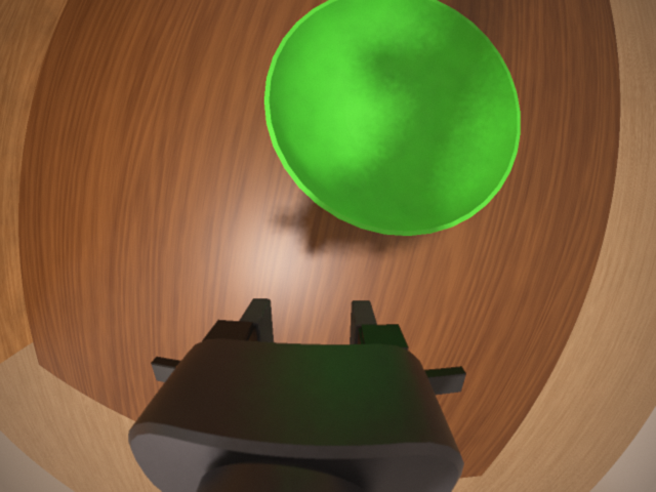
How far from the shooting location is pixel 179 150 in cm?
22.3

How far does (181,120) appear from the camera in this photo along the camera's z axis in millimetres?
217

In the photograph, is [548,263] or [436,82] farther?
[548,263]

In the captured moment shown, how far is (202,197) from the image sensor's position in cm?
23.1

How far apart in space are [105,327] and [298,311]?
23.2cm

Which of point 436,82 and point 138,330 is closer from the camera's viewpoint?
point 436,82

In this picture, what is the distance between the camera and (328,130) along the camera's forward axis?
0.213 m

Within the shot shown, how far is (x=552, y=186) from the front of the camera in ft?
0.740

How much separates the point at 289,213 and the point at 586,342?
212.3 centimetres

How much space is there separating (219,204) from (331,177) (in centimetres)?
9.7

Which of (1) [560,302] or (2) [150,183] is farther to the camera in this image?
(1) [560,302]

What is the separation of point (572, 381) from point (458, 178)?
2198 mm

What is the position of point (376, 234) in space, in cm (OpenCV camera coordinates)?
(4.0, -1.0, 23.7)

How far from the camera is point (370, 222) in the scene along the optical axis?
0.187m

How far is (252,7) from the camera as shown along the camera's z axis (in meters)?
0.196

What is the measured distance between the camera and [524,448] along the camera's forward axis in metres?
1.496

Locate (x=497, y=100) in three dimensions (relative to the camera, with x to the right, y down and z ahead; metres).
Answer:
(0.129, -0.110, 0.178)
